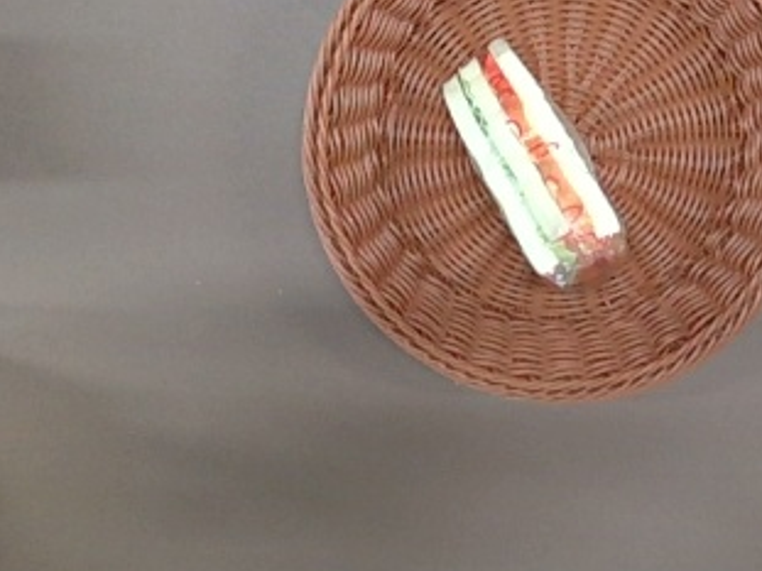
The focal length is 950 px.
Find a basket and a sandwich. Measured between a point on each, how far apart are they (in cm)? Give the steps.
Basket: pixel (699, 33), depth ≈ 55.9 cm
Sandwich: pixel (532, 162), depth ≈ 49.6 cm
Offset in the image plane ≈ 13.3 cm
Depth offset = 55.9 − 49.6 = 6.3 cm
Total distance = √(offset in the image plane² + depth offset²) = √(13.3² + 6.3²) = 14.7 cm
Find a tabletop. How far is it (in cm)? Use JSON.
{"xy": [84, 354], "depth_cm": 62.3}
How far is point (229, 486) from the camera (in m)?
0.64
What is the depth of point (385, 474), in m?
0.64
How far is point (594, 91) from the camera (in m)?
0.56
